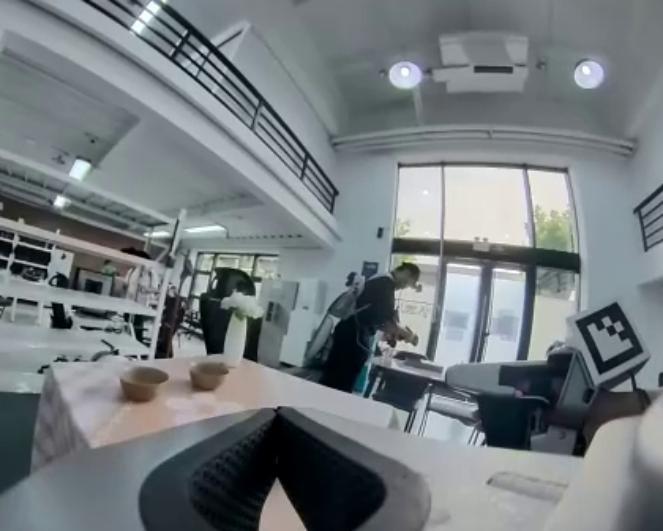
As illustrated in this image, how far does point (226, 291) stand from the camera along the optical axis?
3.462ft

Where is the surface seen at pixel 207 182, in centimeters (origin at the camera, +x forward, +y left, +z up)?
(302.2, 170.2, 122.6)

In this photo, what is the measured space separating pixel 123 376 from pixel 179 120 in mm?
2124

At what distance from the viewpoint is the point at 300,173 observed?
377.5cm

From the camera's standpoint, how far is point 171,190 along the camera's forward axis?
321.0cm

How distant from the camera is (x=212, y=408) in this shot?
42.2cm

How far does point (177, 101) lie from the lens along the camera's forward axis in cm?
157.4

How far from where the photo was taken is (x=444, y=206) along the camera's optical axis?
4.48 meters

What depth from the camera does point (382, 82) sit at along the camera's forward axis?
434.9 centimetres

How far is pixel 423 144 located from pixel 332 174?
1962 mm

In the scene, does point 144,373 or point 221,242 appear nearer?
point 144,373

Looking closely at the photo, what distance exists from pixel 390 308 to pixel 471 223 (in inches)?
132.93

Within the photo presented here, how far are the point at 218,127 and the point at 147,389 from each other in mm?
2425

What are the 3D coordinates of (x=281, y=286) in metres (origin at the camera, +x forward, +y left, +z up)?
(4.536, 0.952, -0.410)

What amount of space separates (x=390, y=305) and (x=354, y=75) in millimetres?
4735

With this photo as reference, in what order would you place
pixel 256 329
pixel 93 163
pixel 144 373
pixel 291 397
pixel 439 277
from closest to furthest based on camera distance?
1. pixel 144 373
2. pixel 291 397
3. pixel 256 329
4. pixel 93 163
5. pixel 439 277

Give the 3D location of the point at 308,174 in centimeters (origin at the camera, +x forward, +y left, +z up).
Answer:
(406.0, 35.7, 158.1)

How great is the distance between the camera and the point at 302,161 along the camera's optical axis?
12.425 feet

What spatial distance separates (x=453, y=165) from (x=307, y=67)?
3.31 meters

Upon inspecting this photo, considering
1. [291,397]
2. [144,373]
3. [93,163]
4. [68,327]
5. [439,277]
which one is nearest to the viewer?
[144,373]

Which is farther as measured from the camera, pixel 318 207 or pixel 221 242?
pixel 221 242

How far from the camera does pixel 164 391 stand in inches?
16.51
